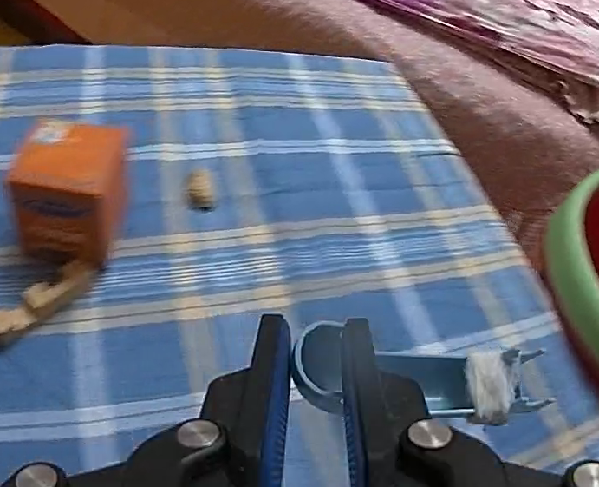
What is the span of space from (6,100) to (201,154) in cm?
13.6

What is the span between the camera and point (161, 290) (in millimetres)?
235

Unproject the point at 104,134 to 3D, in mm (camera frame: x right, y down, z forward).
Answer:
(-85, -46, 218)

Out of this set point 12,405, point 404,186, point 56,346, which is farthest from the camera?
point 404,186

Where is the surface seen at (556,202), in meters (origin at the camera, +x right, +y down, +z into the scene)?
(0.343, -0.050, 0.654)

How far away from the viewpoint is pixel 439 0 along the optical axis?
709 mm

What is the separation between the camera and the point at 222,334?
0.747ft

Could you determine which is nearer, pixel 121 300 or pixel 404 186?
pixel 121 300

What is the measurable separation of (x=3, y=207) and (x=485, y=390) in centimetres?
23.5

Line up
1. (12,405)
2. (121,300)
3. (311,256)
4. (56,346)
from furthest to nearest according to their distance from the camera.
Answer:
(311,256), (121,300), (56,346), (12,405)

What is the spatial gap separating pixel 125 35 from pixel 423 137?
2.692 ft

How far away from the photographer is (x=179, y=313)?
0.752 ft

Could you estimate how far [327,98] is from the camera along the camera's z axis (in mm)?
370

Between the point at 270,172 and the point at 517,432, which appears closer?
the point at 517,432

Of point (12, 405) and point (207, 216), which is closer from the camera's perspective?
point (12, 405)

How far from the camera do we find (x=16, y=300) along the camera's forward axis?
0.693 feet

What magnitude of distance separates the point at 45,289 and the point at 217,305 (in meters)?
0.077

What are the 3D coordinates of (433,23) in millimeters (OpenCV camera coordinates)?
(194, -317, 708)

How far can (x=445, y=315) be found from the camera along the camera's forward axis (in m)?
0.260

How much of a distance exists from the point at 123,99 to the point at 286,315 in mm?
180

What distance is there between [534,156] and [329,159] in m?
0.439

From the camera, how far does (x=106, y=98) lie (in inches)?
12.44

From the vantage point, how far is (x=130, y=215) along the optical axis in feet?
0.848
